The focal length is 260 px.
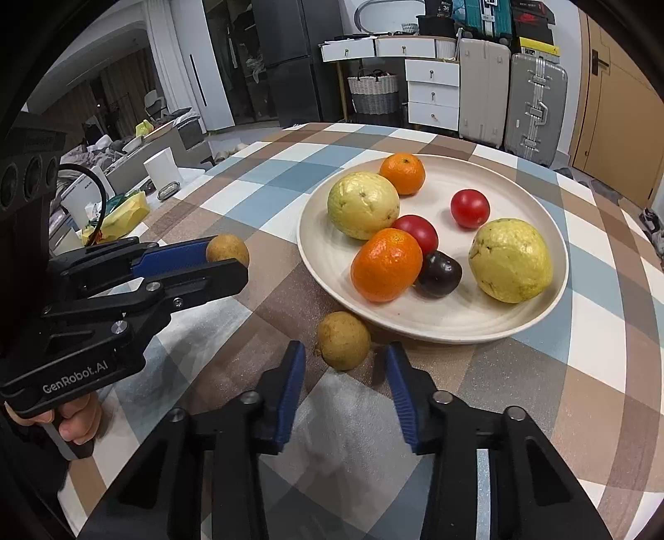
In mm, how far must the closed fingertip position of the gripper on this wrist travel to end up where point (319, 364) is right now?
16

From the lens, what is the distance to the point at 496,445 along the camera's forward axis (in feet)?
0.20

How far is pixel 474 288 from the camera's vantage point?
14.7 centimetres

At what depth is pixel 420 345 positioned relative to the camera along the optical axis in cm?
13.3

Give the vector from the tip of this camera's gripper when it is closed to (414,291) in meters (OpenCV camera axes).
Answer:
(0.042, -0.034, 0.022)

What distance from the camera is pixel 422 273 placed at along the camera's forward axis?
14.0 centimetres

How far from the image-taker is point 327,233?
18.7cm

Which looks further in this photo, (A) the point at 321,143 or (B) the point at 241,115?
(B) the point at 241,115

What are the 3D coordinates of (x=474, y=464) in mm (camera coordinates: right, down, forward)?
(34, 45, 47)

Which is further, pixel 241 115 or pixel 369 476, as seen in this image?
pixel 241 115

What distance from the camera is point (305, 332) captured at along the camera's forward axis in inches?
5.79

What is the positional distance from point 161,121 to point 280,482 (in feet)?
6.77

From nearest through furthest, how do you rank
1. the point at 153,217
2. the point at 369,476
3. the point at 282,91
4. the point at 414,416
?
the point at 414,416 < the point at 369,476 < the point at 153,217 < the point at 282,91

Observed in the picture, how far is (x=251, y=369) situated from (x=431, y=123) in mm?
1928

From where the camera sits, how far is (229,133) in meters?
2.81

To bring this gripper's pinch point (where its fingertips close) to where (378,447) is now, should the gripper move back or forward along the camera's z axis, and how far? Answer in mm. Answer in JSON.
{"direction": "back", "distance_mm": 27}

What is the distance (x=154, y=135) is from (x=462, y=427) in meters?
1.48

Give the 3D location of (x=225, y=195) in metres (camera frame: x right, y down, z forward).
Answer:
(-0.148, -0.114, 0.280)

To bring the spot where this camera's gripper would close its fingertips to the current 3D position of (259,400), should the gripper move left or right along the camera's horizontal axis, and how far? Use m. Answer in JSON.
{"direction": "left", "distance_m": 0.029}

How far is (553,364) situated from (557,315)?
0.04 meters

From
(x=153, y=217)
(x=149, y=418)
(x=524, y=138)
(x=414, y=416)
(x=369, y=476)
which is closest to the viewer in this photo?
(x=414, y=416)

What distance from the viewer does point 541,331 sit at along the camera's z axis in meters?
0.12

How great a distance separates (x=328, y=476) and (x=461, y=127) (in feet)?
6.25

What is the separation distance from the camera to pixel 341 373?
0.422ft

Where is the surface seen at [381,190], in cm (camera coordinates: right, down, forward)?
(2.3, -6.0, 14.9)

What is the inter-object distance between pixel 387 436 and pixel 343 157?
1.010 feet

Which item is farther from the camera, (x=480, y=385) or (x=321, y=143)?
(x=321, y=143)
